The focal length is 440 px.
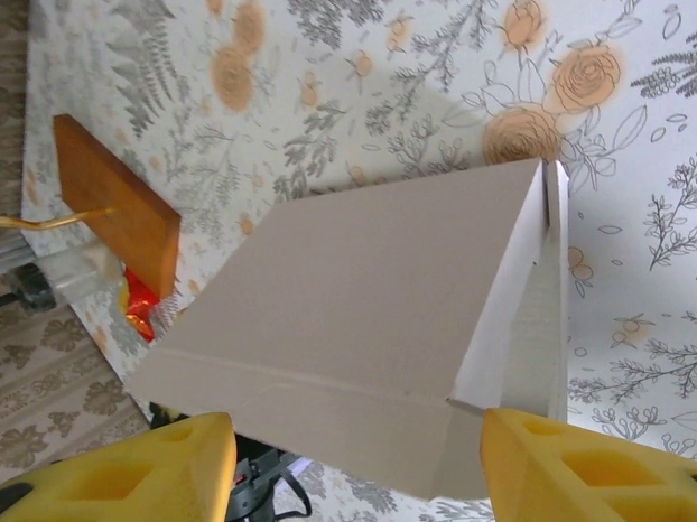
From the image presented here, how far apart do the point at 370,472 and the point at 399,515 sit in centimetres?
34.4

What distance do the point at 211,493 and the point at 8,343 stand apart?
2.943ft

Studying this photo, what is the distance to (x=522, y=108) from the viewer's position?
217mm

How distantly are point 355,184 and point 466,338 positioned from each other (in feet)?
0.585

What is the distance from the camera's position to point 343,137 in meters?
0.289

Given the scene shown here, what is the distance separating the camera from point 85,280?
1.796 feet

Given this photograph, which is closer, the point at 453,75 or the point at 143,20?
the point at 453,75

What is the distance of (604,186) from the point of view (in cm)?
20.8

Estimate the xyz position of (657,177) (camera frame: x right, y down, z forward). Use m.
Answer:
(0.140, -0.038, 0.194)

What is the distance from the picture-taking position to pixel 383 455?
0.412 ft

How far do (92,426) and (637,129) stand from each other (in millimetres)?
894

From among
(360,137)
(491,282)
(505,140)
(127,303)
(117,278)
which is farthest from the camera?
(117,278)

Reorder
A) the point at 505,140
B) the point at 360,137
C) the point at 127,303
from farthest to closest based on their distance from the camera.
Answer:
the point at 127,303 > the point at 360,137 > the point at 505,140

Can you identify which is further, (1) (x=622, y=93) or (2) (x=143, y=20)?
(2) (x=143, y=20)

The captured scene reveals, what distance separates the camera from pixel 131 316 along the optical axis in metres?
0.519

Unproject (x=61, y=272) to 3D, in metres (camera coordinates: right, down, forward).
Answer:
(-0.347, 0.014, 0.527)

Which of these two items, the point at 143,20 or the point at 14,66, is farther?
the point at 14,66

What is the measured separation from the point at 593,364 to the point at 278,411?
185mm

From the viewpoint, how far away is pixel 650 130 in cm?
18.9

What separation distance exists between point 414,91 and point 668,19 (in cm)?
11.8

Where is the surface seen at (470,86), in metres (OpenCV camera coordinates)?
(0.064, -0.092, 0.229)

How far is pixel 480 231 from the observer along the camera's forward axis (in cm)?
18.2

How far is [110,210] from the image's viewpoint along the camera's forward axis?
494 millimetres
